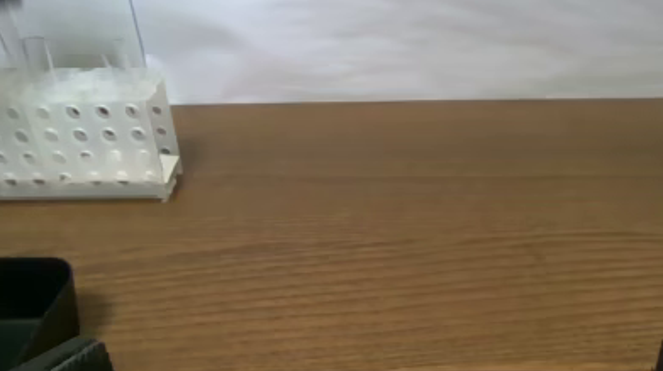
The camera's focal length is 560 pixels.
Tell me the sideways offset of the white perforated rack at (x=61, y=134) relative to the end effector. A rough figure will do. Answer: Left: 0.27 m
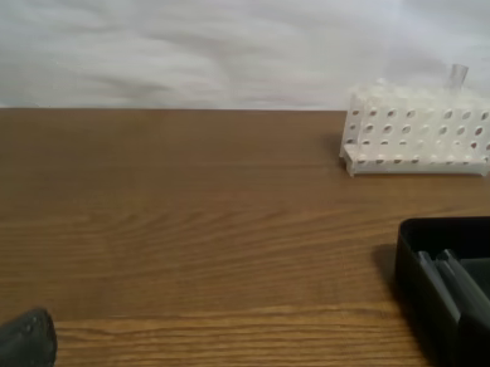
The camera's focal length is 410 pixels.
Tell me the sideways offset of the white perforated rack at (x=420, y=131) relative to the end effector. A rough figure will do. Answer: Right: 0.18 m
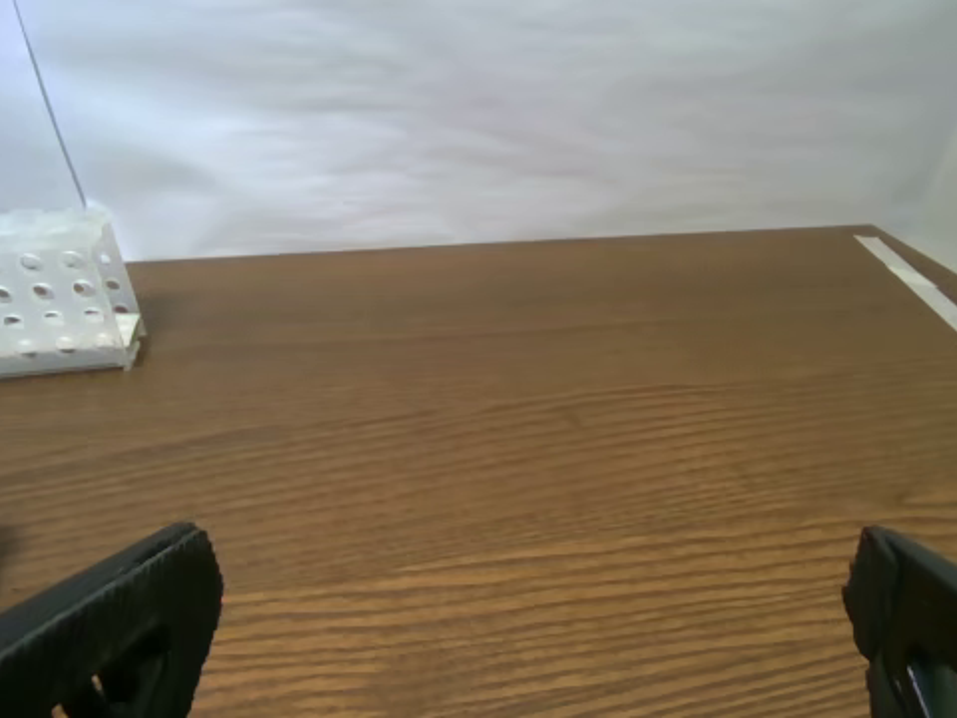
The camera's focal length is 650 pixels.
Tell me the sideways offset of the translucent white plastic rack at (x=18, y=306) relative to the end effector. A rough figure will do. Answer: Left: 0.32 m
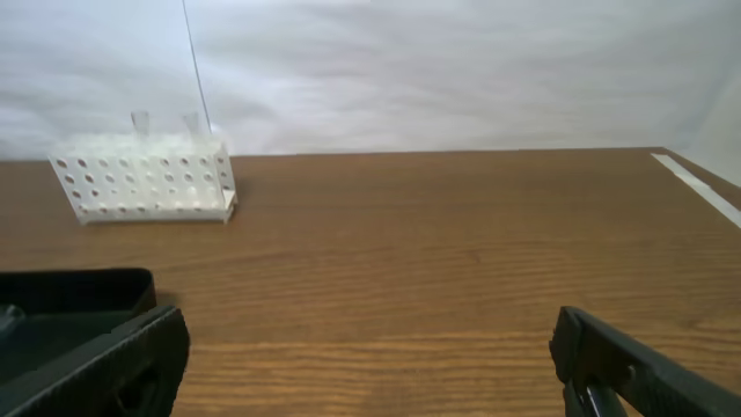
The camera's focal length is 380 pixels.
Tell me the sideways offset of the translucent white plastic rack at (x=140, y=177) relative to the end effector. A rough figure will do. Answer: Left: 0.28 m
